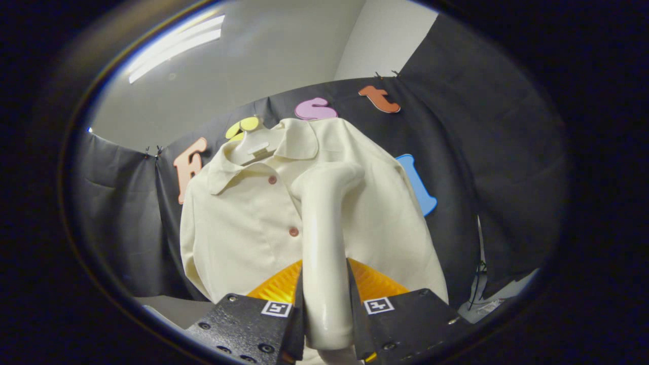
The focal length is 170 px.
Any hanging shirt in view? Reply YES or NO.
YES
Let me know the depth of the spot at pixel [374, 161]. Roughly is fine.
11 inches
